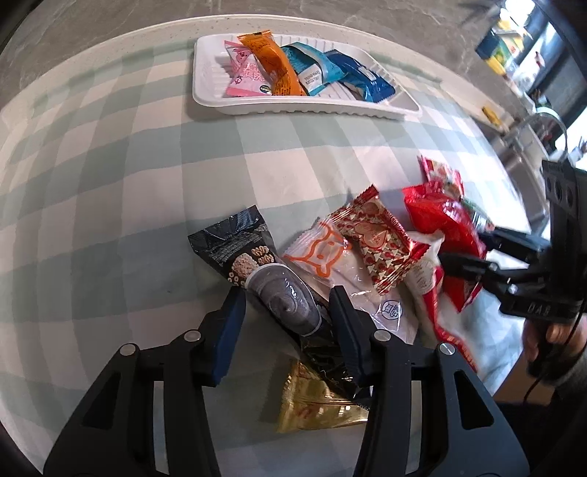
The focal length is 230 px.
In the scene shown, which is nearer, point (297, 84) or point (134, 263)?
point (134, 263)

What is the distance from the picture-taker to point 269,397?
0.118m

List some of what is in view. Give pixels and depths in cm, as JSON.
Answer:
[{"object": "white tray", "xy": [304, 105], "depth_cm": 19.6}, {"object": "gold packet", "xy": [315, 399], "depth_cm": 10.6}, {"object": "orange cat", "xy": [323, 252], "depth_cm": 14.3}, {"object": "heart-patterned packet", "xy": [378, 239], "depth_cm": 14.2}, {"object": "black packet", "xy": [256, 264], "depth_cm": 11.2}, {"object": "green-and-white checked cloth", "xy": [110, 184], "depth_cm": 14.6}]

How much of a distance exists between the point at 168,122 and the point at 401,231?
0.727 ft

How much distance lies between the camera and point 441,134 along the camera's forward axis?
27.5 cm

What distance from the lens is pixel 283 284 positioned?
110 millimetres

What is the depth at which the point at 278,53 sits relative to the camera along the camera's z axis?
0.612 feet

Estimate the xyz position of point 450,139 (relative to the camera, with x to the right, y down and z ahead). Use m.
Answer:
(0.271, -0.160, 0.278)

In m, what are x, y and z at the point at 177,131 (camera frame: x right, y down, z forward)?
(-0.100, -0.096, 0.176)

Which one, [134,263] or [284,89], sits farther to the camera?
[284,89]

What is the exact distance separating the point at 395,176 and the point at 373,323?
0.566ft

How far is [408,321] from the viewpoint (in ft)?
0.473

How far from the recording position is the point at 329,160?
195mm

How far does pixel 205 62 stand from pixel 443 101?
473 millimetres

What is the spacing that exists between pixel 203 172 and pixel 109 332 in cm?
14.0

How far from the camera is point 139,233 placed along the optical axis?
0.457 ft

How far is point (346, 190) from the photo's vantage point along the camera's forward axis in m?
0.186

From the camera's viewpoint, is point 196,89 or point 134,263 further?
point 196,89
